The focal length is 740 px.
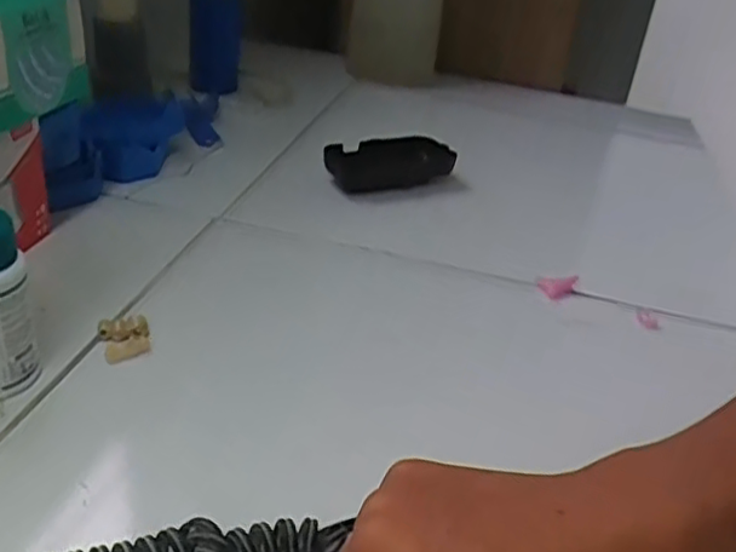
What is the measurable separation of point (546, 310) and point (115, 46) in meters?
0.43

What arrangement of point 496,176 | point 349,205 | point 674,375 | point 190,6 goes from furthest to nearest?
point 496,176 > point 190,6 > point 349,205 > point 674,375

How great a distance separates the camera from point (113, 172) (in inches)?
21.64

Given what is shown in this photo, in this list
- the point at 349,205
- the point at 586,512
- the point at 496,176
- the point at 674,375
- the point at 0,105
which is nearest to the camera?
the point at 586,512

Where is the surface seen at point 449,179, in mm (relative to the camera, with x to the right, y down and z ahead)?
(69, -82, 630)

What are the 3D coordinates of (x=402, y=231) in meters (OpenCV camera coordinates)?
(0.029, -0.037, 0.623)

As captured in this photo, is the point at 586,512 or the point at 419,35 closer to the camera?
the point at 586,512

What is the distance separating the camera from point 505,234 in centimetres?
126.6

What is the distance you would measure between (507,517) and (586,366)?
291 millimetres

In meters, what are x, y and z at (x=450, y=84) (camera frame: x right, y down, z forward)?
(0.101, -0.233, 0.902)

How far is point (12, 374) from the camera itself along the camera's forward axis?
344mm

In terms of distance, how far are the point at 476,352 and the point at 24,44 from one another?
0.33 metres

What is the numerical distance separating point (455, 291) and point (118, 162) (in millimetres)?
268

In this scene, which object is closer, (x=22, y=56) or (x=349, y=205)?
(x=22, y=56)

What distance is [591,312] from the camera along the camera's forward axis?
47.0cm

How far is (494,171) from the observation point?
1.08 m

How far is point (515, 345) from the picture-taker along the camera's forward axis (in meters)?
0.49

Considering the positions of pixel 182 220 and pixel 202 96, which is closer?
pixel 182 220

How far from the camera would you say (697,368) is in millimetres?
472

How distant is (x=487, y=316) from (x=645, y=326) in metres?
0.10

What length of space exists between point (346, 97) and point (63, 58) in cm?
50.4

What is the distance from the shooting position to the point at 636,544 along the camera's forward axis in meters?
0.21

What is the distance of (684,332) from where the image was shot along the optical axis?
0.47 metres
